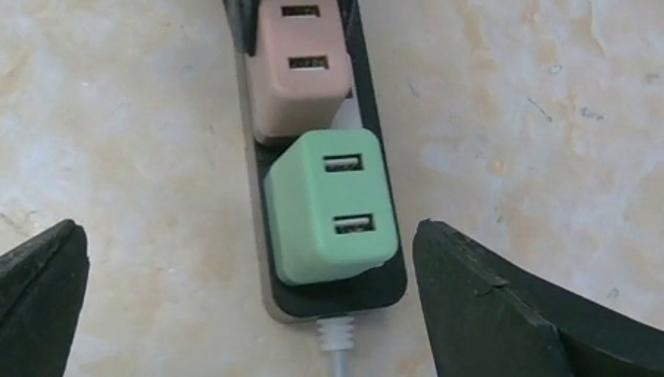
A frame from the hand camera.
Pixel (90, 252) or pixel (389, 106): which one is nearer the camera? pixel (90, 252)
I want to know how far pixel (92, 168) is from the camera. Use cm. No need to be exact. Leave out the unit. 25
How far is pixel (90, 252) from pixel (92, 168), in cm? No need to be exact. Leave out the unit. 3
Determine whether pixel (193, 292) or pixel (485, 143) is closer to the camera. pixel (193, 292)
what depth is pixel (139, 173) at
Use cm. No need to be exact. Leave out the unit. 25
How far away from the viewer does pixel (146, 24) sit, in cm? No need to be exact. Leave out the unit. 26
